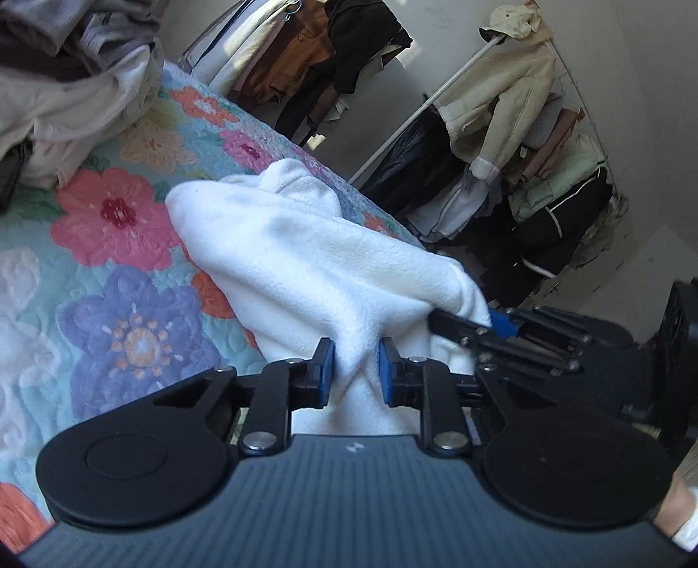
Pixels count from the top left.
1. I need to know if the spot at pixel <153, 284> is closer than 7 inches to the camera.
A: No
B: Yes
A: No
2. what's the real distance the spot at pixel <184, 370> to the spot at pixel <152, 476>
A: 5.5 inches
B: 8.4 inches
B: 8.4 inches
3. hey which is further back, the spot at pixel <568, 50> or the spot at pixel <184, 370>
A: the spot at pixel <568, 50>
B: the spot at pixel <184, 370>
A: the spot at pixel <568, 50>
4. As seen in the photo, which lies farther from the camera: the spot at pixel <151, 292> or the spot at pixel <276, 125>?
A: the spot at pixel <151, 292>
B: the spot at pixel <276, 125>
B: the spot at pixel <276, 125>
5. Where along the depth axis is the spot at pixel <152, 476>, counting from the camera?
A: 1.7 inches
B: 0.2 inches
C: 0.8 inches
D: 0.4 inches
A: 1.7 inches
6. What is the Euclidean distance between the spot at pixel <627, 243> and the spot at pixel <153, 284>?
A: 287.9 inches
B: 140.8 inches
B: 140.8 inches
